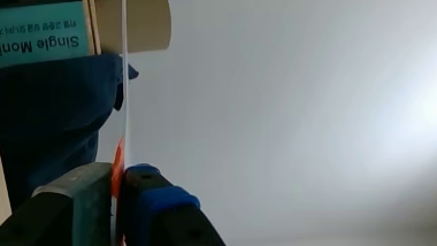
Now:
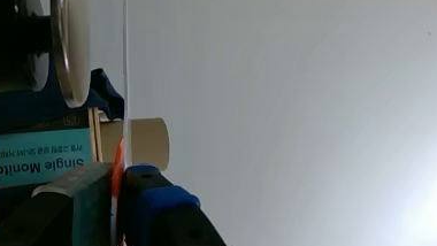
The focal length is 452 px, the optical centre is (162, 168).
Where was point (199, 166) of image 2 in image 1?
[203, 48]
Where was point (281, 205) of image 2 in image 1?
[287, 89]
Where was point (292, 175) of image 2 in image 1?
[301, 57]
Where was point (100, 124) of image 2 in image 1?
out of view
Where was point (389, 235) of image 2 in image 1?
[396, 119]
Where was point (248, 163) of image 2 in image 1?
[255, 45]
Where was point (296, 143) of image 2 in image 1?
[306, 21]
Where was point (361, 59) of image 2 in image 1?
out of view
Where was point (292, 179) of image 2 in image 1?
[300, 62]
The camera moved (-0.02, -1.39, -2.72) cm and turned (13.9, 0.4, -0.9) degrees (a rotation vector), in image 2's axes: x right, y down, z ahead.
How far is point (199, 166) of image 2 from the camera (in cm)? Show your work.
Same point in image 1: (203, 48)
Lens distortion: small
Without the rotation = (203, 48) rotated by (-13.9, -0.4, 0.9) degrees = (199, 161)
Disparity in y = 161 - 166 = -5 px, too small to triangulate
Estimated depth ≈ 125.2 cm
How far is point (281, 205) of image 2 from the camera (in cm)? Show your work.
Same point in image 1: (287, 89)
Lens distortion: small
Without the rotation = (287, 89) rotated by (-13.9, -0.4, 0.9) degrees = (282, 201)
Disparity in y = 201 - 205 = -4 px, too small to triangulate
Estimated depth ≈ 139.0 cm
